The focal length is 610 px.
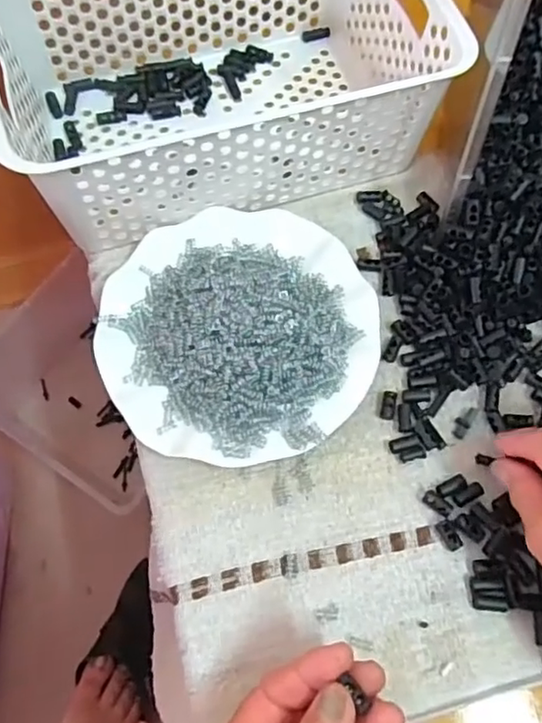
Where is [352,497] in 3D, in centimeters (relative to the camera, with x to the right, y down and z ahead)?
(5.1, 8.6, 38.5)

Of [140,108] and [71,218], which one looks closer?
[71,218]

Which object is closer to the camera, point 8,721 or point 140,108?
point 140,108

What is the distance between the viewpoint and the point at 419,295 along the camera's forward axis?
42.3 cm

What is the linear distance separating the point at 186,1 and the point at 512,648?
1.690 ft

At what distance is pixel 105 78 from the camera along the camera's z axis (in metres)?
0.51

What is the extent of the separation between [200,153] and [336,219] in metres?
0.13

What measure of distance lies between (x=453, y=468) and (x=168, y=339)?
20.2 cm

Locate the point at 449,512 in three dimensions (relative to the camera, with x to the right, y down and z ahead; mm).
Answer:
(111, 93, 378)

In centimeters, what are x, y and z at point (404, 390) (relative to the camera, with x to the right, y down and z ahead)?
(9.0, 2.0, 41.0)

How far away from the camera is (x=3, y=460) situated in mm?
843

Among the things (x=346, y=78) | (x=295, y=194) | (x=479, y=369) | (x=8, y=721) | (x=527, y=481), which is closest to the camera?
(x=527, y=481)

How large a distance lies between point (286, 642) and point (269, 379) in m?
0.15

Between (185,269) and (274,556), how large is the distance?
0.652 ft

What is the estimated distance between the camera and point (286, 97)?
50.8cm

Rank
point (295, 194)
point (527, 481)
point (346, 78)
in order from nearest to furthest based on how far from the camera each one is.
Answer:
point (527, 481) < point (295, 194) < point (346, 78)

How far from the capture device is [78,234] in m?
0.42

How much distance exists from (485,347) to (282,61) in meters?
0.31

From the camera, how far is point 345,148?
42.3 cm

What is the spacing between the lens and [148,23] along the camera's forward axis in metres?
0.48

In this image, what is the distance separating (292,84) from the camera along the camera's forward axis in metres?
0.52

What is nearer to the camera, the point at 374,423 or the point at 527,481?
the point at 527,481

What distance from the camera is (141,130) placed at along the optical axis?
490mm
